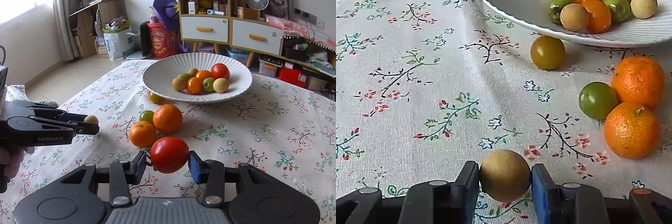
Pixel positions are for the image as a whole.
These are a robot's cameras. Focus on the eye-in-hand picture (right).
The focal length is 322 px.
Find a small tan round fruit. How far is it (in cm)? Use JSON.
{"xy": [505, 175], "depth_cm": 14.5}
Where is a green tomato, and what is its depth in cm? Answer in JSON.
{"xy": [598, 100], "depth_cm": 20.6}
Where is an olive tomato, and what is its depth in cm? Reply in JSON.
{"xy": [547, 52], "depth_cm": 24.5}
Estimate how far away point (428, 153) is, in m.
0.192
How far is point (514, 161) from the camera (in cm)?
14.9
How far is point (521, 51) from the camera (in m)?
0.276
